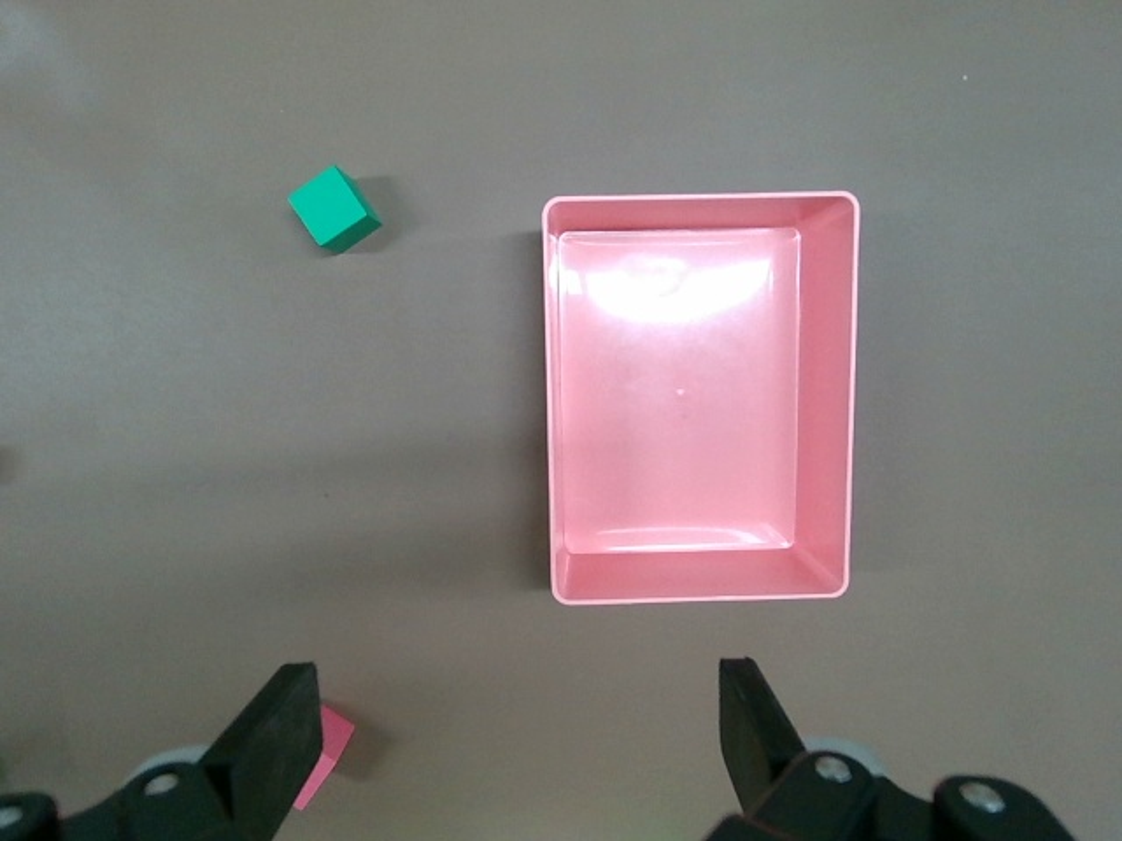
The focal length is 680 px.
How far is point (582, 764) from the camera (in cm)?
67.8
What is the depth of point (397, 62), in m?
0.589
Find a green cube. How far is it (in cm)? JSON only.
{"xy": [333, 209], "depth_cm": 55.9}
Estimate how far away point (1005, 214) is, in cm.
60.5
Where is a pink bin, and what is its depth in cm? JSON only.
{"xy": [703, 310], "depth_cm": 61.8}
